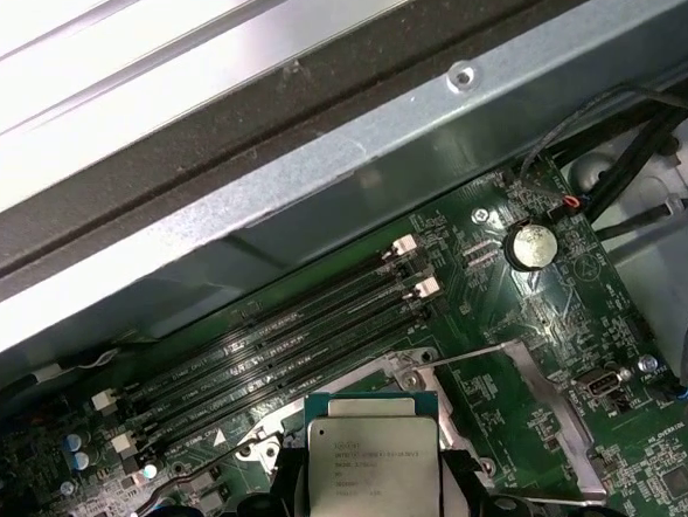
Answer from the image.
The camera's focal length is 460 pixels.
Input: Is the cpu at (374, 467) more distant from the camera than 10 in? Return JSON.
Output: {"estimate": false}
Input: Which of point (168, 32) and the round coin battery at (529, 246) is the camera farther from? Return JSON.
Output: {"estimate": "point (168, 32)"}
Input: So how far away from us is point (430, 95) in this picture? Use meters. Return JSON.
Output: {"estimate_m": 0.069}
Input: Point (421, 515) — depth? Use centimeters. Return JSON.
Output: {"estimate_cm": 14.5}
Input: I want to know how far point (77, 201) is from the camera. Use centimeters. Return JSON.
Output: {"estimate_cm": 6.7}
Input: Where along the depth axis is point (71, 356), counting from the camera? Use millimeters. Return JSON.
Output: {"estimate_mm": 178}
